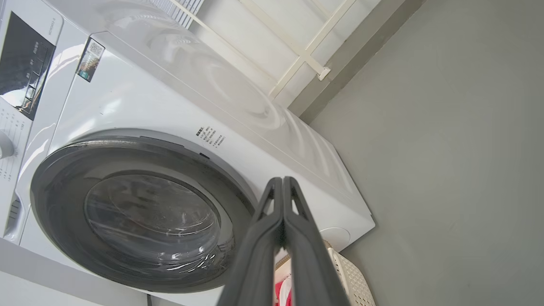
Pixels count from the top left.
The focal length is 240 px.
- Any idea how far the spot at pixel [346, 111] is from the spot at pixel [74, 174]? (Unit: mm) Leave out the unit.
= 944
- What's the range from the camera to the spot at pixel [74, 174]? (Unit: mm) Leave out the unit.
= 424
- Depth to the spot at pixel [496, 52], please. (Unit: mm) Leave out the unit.
= 567
